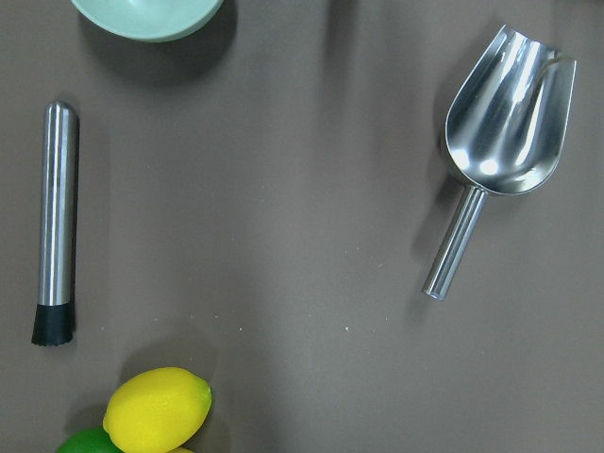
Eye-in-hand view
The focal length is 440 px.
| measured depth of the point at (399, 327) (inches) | 16 |
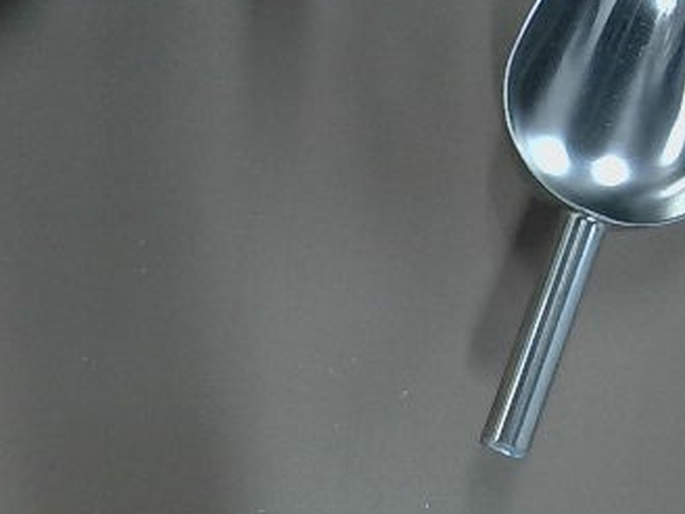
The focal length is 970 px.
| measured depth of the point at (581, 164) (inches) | 15 |
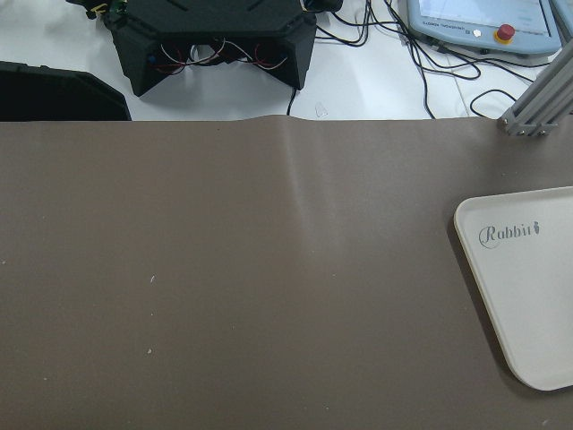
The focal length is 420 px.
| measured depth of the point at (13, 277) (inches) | 16 |
